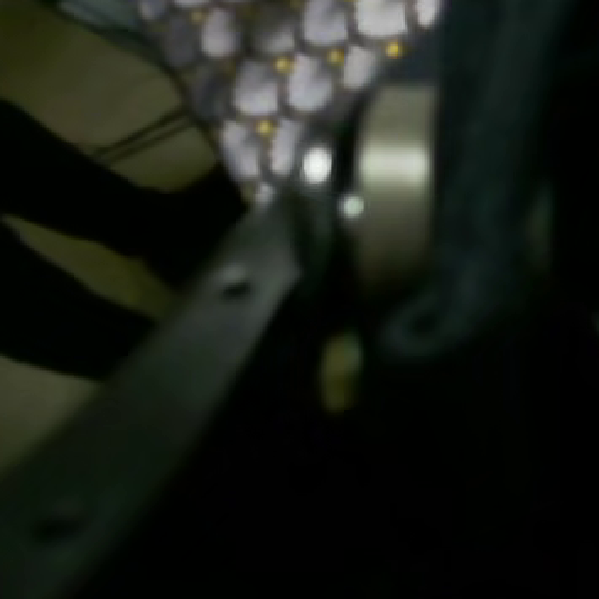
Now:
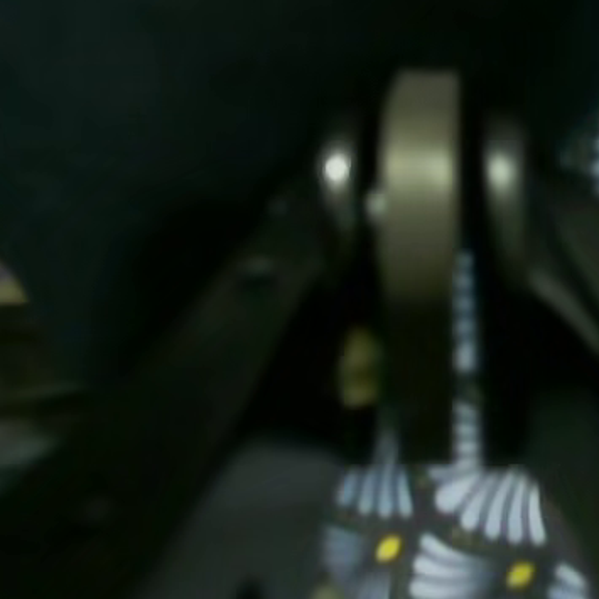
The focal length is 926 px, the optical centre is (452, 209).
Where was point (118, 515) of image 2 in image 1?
on the gripper
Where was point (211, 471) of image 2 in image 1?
on the gripper
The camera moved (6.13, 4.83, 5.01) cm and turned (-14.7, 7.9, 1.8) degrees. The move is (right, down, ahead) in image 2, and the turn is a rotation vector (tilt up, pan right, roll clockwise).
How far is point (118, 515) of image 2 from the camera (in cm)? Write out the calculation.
Match in image 1: it moves with the camera, so can't triangulate
Depth ≈ 5.8 cm
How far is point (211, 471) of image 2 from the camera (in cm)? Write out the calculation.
Match in image 1: it moves with the camera, so can't triangulate
Depth ≈ 6.2 cm
